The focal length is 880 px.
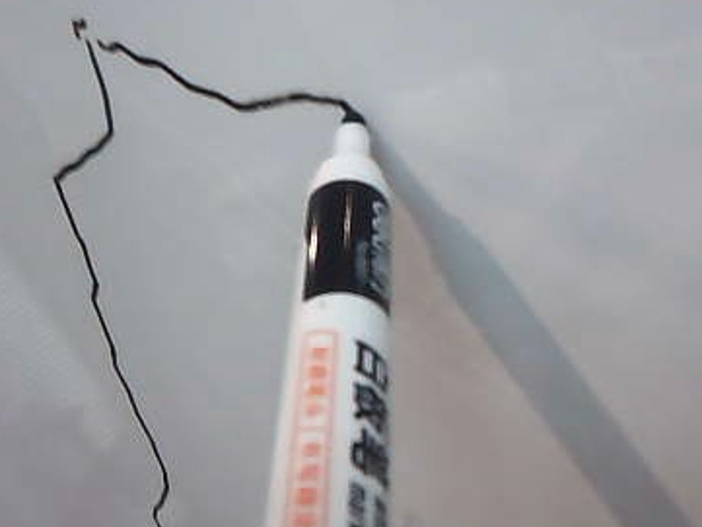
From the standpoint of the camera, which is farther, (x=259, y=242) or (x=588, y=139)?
(x=259, y=242)

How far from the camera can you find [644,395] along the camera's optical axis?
0.579 ft

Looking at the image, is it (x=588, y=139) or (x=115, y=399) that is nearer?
(x=588, y=139)

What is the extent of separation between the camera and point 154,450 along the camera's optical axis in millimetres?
317

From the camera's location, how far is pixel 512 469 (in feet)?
0.692

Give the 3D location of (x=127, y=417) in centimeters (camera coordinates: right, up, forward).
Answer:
(-7.7, -5.3, 31.7)

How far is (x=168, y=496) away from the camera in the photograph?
0.329 meters

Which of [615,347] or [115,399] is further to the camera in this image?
[115,399]

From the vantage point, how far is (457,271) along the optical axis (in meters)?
0.188

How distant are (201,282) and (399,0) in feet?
0.370

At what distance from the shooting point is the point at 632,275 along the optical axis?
0.162 metres

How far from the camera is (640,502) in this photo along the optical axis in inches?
7.59

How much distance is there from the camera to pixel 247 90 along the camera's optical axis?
0.198m

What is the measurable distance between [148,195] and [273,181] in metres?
0.051

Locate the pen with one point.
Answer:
(333, 399)

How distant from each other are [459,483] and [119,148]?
125 mm

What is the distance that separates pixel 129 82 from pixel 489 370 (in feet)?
0.371

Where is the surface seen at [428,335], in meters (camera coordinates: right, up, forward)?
(0.018, -0.017, 0.205)
